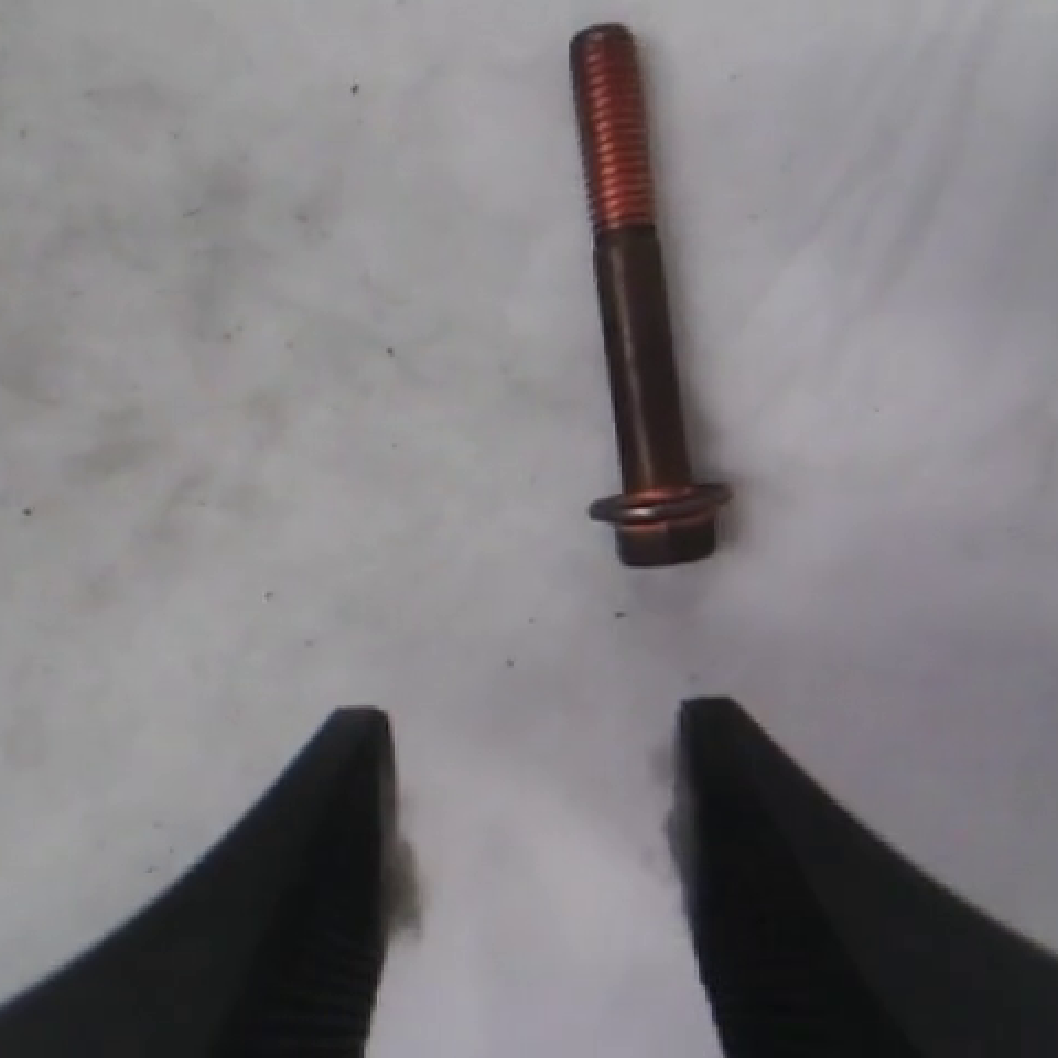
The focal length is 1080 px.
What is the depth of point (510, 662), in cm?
17.5
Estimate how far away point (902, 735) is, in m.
0.167
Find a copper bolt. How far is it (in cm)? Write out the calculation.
Location: (642, 311)
Edge pixels: (638, 47), (661, 565)
Span in pixels = sqrt((661 - 638)**2 + (565 - 47)**2) = 519 px
True span ~ 7.4 cm
Depth = focal length * true span / span in pixels = 1080 * 7.4 / 519 = 15.4 cm
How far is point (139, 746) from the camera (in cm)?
18.9
